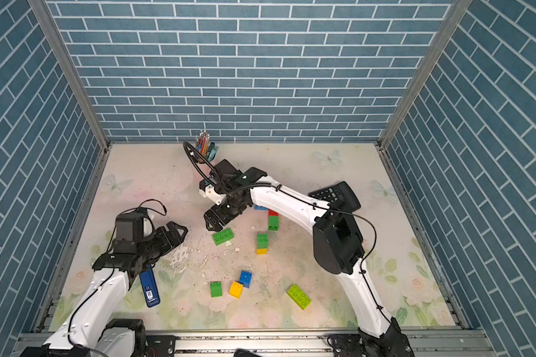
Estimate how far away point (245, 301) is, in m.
0.838
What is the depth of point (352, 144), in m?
1.280
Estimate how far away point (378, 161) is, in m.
1.180
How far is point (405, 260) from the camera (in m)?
0.922
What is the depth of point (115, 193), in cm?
107.3
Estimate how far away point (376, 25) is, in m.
0.901
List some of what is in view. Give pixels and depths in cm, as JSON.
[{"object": "long lime lego brick", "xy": [296, 293], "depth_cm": 83.6}, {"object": "small blue lego", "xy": [245, 277], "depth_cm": 83.9}, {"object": "small green lego", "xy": [216, 287], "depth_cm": 83.8}, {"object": "yellow lego", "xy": [235, 289], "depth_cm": 83.7}]
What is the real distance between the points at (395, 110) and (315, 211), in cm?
79.7
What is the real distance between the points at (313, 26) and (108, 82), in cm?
71.7
